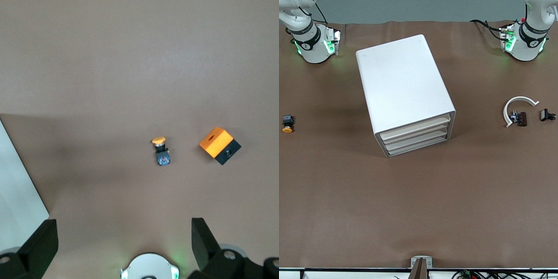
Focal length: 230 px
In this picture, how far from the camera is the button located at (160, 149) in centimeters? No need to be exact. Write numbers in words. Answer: sixty-five centimetres
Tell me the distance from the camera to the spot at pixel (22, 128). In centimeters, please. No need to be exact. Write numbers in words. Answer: sixty-six centimetres
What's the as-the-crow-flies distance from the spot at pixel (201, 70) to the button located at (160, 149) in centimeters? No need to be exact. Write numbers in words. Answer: twenty-four centimetres
